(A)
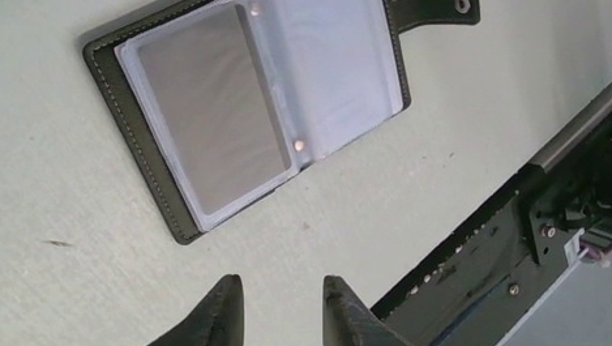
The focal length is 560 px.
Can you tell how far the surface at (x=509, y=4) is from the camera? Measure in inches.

14.6

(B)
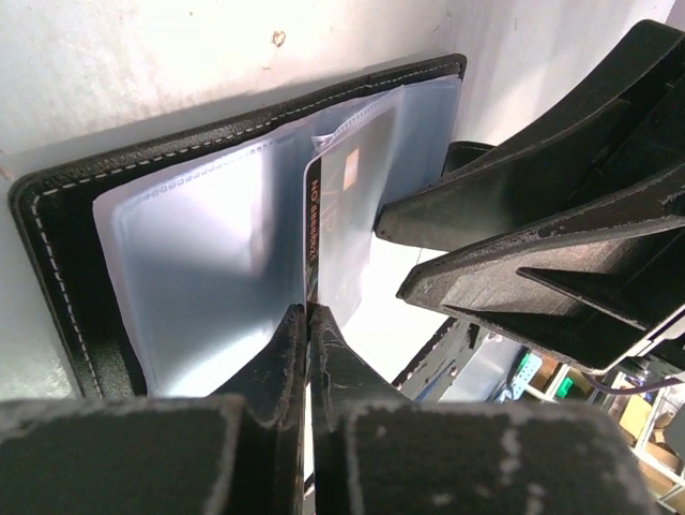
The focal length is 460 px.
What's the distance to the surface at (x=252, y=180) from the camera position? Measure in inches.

4.3

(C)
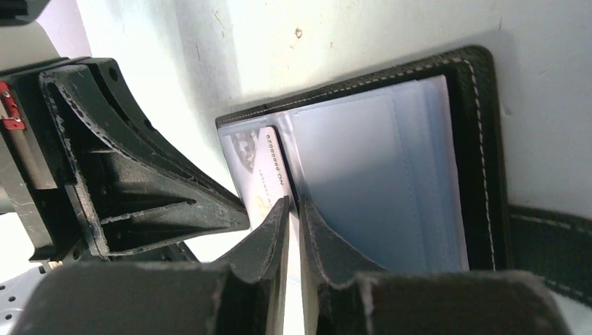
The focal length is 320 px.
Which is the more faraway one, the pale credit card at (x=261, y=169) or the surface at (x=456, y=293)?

pale credit card at (x=261, y=169)

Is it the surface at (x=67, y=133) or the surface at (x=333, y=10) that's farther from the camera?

surface at (x=67, y=133)

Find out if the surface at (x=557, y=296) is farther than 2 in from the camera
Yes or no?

Yes

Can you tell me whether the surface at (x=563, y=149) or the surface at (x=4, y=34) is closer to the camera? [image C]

surface at (x=563, y=149)

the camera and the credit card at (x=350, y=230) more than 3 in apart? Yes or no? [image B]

Yes

